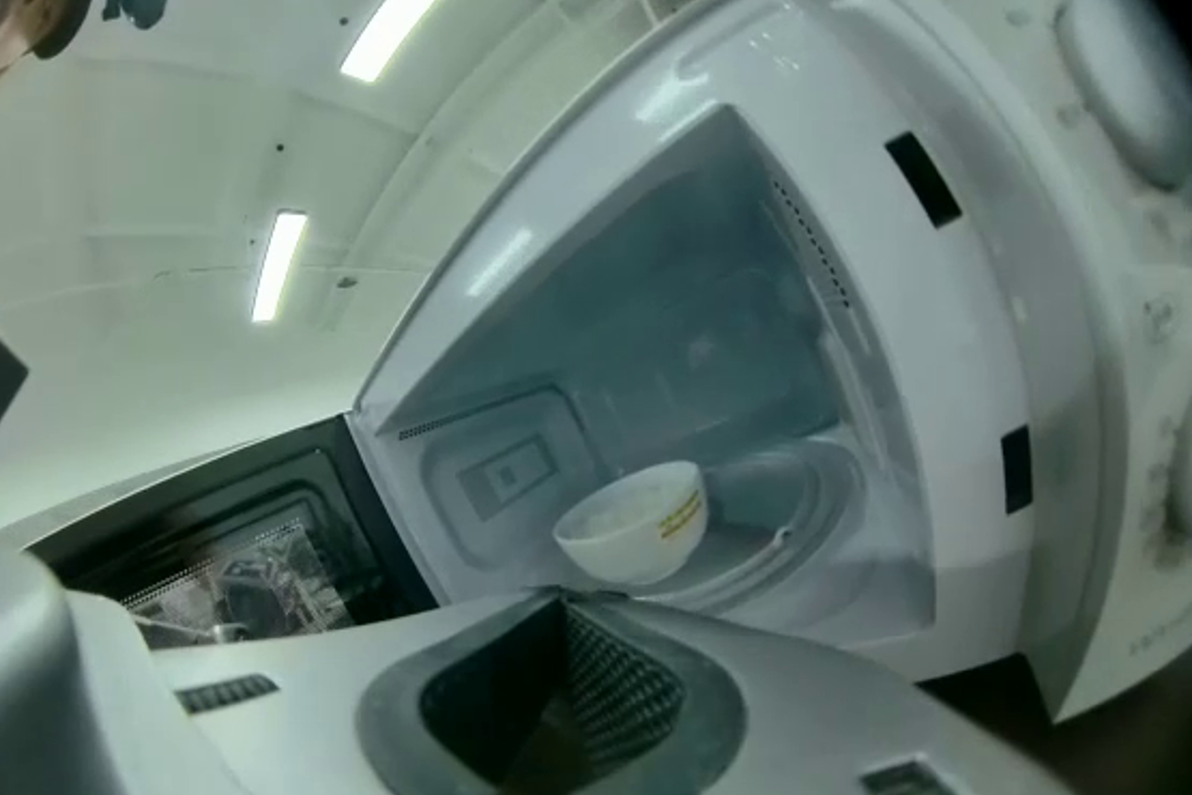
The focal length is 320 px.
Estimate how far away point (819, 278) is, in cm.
9.3
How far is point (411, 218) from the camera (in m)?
2.812
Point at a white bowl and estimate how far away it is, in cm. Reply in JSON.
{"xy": [636, 531], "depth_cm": 15.2}
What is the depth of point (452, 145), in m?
2.142
